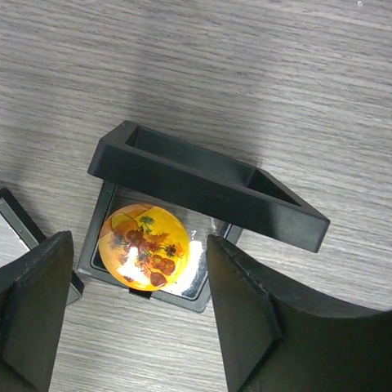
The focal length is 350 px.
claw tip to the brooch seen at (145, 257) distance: 0.015 m
